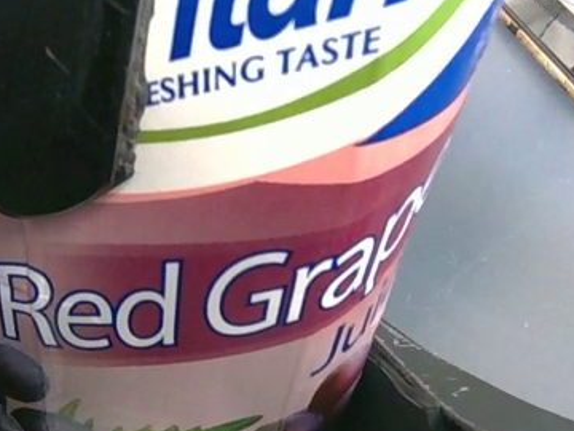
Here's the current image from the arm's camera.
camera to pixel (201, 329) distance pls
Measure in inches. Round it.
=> 3 in
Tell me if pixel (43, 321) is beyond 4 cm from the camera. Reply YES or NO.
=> YES
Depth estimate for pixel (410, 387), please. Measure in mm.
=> 93 mm
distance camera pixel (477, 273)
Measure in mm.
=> 393 mm
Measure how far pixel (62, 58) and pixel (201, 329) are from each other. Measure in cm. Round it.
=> 4 cm
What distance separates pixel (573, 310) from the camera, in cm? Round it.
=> 40 cm
